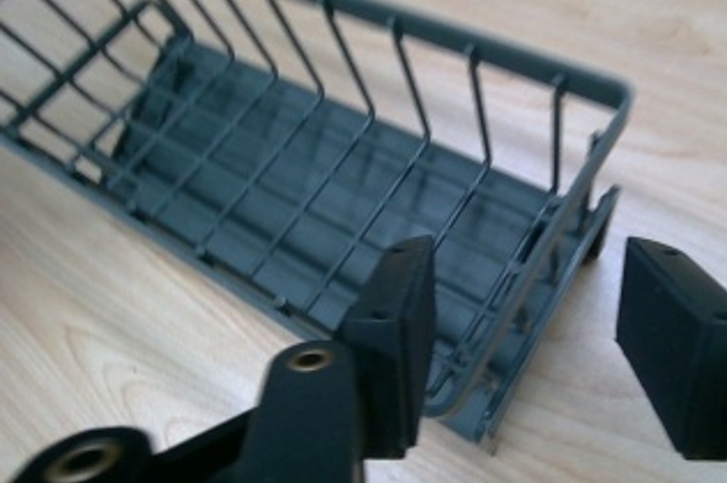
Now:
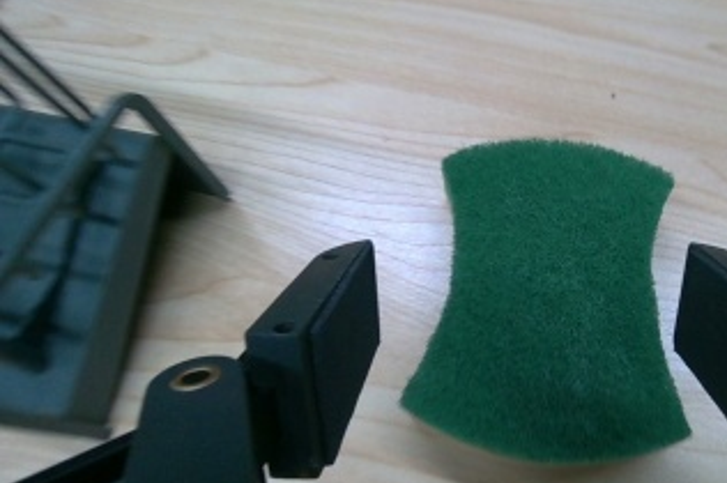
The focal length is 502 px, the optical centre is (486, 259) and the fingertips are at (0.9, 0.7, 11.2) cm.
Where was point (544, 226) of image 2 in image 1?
out of view
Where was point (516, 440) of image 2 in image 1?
out of view
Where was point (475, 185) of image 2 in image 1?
out of view
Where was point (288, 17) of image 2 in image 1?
[648, 80]
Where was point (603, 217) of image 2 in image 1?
out of view
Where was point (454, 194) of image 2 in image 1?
out of view
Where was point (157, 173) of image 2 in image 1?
[588, 244]
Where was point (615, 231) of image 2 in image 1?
out of view
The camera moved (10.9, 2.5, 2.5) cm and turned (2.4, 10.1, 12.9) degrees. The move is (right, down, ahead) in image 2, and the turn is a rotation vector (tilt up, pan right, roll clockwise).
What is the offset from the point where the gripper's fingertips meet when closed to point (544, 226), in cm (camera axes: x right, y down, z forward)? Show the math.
Match in image 1: out of view, so can't triangulate
Estimated depth ≈ 15.3 cm
Right of the camera = (x − centre x) × depth ÷ focal length = (544 − 486) × 15.3 ÷ 502 = 1.8 cm
Down from the camera = (y − centre y) × depth ÷ focal length = (226 − 259) × 15.3 ÷ 502 = -1.0 cm
From the fingertips = (right, down, depth) − fingertips = (1.8, -1.0, 15.3) − (0.9, 0.7, 11.2) = (0.9, -1.7, 4.1) cm
Would the fingertips close on that exact spot? no
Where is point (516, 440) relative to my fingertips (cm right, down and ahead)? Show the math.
Match in image 1: out of view, so can't triangulate
Estimated depth ≈ 12.9 cm
Right of the camera = (x − centre x) × depth ÷ focal length = (516 − 486) × 12.9 ÷ 502 = 0.8 cm
Down from the camera = (y − centre y) × depth ÷ focal length = (440 − 259) × 12.9 ÷ 502 = 4.7 cm
From the fingertips = (right, down, depth) − fingertips = (0.8, 4.7, 12.9) − (0.9, 0.7, 11.2) = (-0.1, 4.0, 1.7) cm
Would the fingertips close on that exact spot? no
